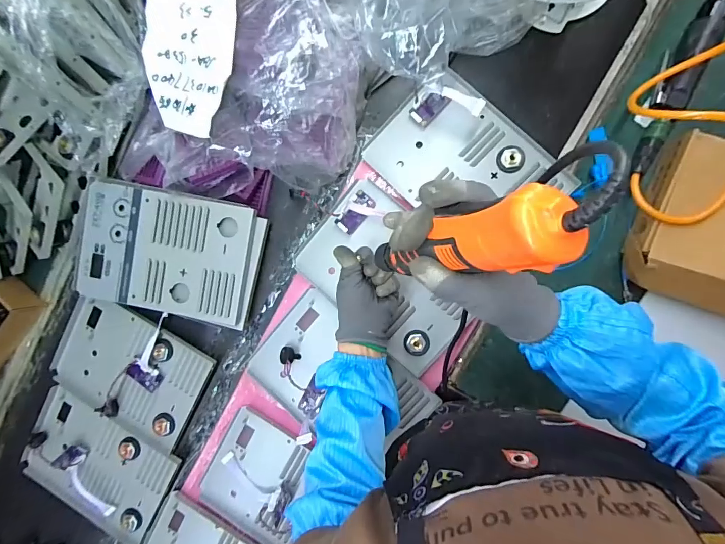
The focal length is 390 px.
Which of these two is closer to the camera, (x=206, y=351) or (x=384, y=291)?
(x=384, y=291)

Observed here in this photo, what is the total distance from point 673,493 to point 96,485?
785 mm

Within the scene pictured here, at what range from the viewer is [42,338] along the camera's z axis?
0.66 m

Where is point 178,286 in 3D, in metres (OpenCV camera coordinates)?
(-0.286, 0.022, 0.591)

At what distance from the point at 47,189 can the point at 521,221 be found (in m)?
0.71

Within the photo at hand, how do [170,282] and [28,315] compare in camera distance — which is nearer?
[170,282]

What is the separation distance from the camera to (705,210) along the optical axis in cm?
52.8

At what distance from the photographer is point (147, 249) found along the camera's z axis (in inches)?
23.18

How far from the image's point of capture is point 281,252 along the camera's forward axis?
2.078ft

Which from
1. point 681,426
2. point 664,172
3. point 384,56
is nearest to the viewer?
point 681,426

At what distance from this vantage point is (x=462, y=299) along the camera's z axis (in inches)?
11.63

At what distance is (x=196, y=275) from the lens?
0.59m

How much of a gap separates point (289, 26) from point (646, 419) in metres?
0.56

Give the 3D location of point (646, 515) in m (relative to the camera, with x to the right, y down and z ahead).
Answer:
(0.156, 0.135, 0.224)

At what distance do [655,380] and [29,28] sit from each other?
2.264 ft

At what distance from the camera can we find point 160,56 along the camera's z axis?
510mm

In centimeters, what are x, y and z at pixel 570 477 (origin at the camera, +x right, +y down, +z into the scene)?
(13.3, 13.2, 25.9)

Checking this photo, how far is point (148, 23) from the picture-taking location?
50.5 centimetres

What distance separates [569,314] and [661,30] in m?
0.50

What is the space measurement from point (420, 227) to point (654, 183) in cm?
45.1

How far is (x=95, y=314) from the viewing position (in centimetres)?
65.5

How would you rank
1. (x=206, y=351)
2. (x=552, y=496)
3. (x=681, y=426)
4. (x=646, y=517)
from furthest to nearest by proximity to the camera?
(x=206, y=351), (x=681, y=426), (x=552, y=496), (x=646, y=517)

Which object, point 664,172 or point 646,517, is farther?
point 664,172
